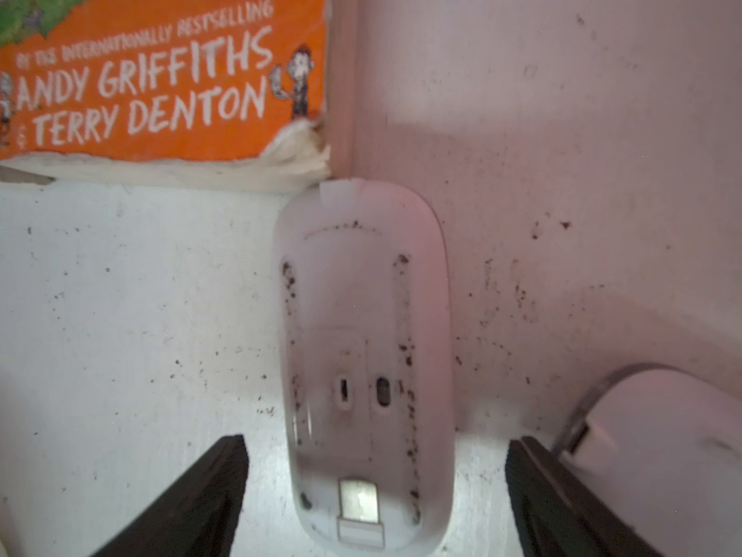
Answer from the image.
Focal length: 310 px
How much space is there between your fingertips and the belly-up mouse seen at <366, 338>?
roughly 3.6 cm

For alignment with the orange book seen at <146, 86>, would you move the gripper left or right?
left

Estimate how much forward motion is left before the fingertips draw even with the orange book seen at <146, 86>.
roughly 4.2 cm

